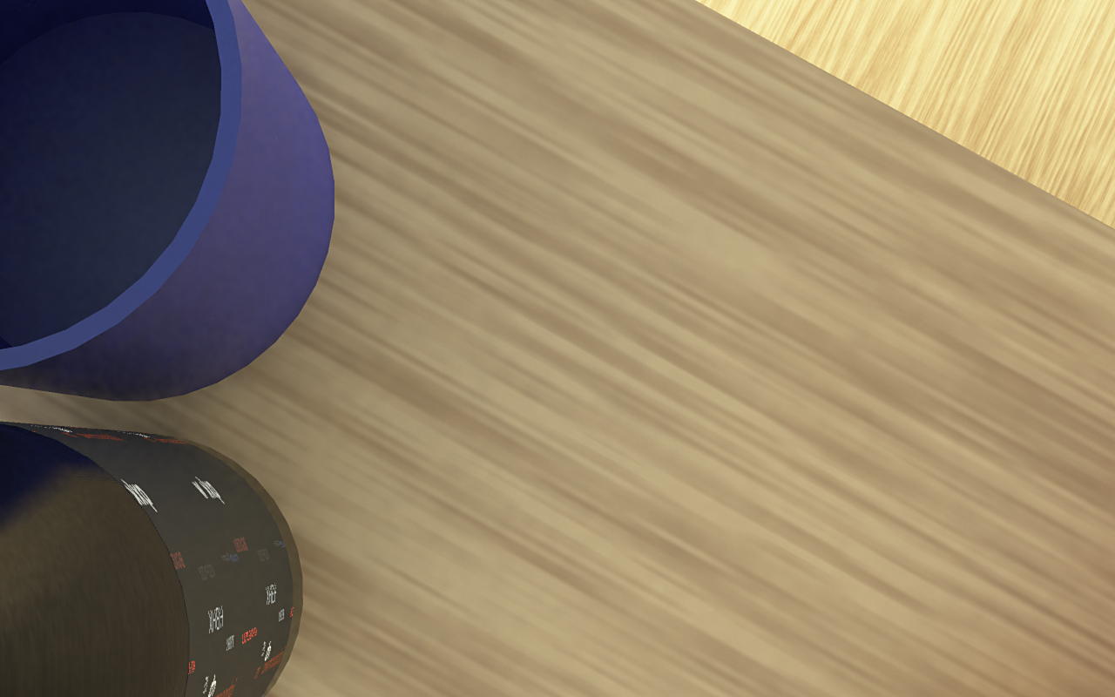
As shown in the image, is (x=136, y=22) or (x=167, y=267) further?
(x=136, y=22)

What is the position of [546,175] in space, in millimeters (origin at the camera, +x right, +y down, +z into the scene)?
(-2, -36, 390)

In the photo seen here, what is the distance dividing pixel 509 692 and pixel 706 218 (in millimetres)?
105

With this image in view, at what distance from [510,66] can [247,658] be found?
0.454 ft

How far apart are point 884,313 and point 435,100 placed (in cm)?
10.2

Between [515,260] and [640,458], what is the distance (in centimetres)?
4.8

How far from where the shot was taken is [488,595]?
385mm

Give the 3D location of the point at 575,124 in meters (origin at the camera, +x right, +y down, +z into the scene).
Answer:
(0.004, -0.046, 0.391)

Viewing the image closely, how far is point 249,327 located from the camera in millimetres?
353

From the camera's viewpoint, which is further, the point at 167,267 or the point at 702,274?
the point at 702,274

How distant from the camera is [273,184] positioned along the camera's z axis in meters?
0.31

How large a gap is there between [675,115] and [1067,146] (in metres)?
0.56

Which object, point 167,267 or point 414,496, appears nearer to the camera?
point 167,267

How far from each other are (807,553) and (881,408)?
33 millimetres

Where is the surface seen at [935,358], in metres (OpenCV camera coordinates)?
(0.077, 0.002, 0.388)

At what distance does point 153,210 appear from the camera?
1.266ft

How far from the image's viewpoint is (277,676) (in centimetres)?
37.9

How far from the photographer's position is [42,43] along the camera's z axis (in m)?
0.39

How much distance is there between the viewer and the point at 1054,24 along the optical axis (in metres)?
0.91

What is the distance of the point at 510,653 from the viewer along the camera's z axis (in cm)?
38.4

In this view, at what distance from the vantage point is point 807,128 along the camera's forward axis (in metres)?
0.39
